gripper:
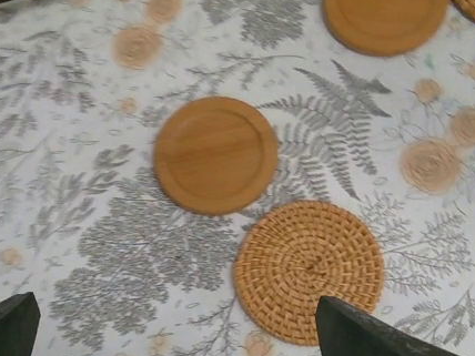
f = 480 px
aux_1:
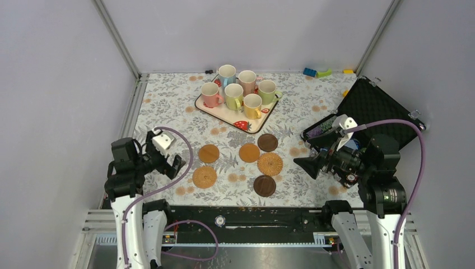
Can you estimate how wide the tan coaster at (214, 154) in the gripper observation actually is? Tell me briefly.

About 9.0 cm, judging by the image.

